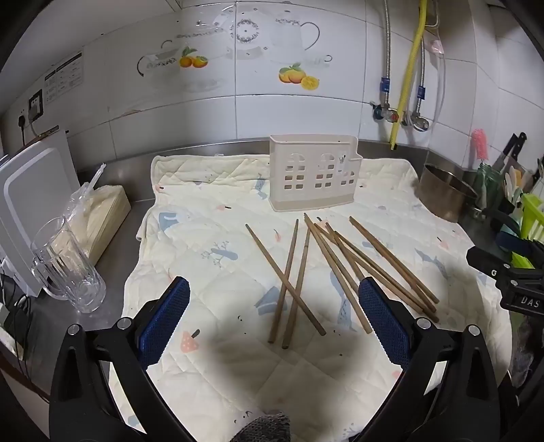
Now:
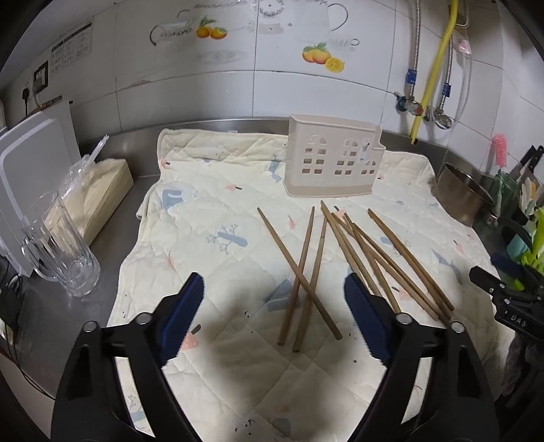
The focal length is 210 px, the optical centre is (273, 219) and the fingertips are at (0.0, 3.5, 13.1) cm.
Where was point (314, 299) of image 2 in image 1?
[300, 302]
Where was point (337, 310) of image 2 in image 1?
[322, 310]
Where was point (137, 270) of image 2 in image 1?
[141, 286]
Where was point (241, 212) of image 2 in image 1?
[231, 230]
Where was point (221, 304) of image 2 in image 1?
[217, 310]
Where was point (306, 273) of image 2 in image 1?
[291, 280]
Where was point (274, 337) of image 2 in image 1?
[265, 336]
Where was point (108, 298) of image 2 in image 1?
[115, 313]
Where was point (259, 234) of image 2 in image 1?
[248, 248]
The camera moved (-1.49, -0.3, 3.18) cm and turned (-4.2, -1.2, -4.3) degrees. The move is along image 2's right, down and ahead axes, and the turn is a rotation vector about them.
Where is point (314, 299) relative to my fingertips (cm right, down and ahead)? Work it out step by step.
Match in image 1: (300, 302)
Lens distortion: too large to triangulate
Depth by eye ≈ 22.6 cm
Right of the camera ≈ 4.7 cm
Down from the camera ≈ 9.2 cm
Offset = (right, down, depth) − fingertips = (4.7, 9.2, 22.6) − (0.0, 3.5, 13.1) = (4.7, 5.7, 9.5) cm
Between the fingers? no
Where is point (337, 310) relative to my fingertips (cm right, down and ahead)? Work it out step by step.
Match in image 1: (322, 310)
Lens distortion: too large to triangulate
Depth by eye ≈ 21.7 cm
Right of the camera ≈ 7.3 cm
Down from the camera ≈ 10.4 cm
Offset = (right, down, depth) − fingertips = (7.3, 10.4, 21.7) − (0.0, 3.5, 13.1) = (7.3, 6.9, 8.6) cm
Between the fingers? no
